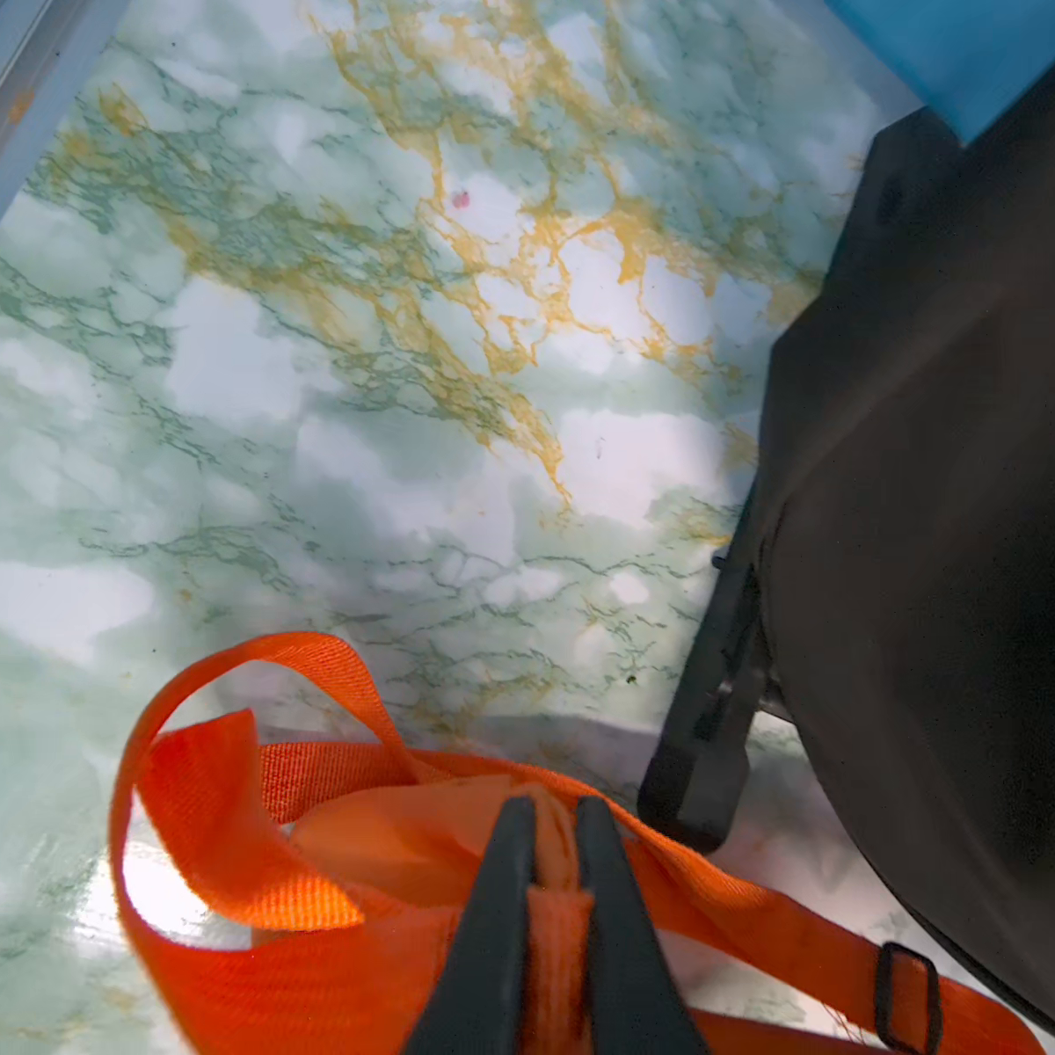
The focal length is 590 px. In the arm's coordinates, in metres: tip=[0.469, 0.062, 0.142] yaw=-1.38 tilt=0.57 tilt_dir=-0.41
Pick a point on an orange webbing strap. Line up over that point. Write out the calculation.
Orange webbing strap: pixel (309, 658)
Spot straight below the gripper: (421, 643)
Gap right in the picture: about -0.038 m
Gap up in the picture: about 0.001 m
Picture right, in the arm's axes = (cos(yaw), sin(yaw)) = (cos(-1.38), sin(-1.38)) = (0.190, -0.982)
Picture up, in the arm's axes = (-sin(yaw), cos(yaw)) = (0.982, 0.190)
Move = gap right * picture right + gap up * picture up = -0.038 * (0.190, -0.982) + 0.001 * (0.982, 0.190) = (-0.006, 0.038) m
Target = tip + move = (0.469, 0.062) + (-0.006, 0.038) = (0.463, 0.100) m
Distance to move = sqrt((-0.006)^2 + 0.038^2) = 0.038 m
Lined up to begin with (within 0.02 m)? 0.038 >= 0.02, so no
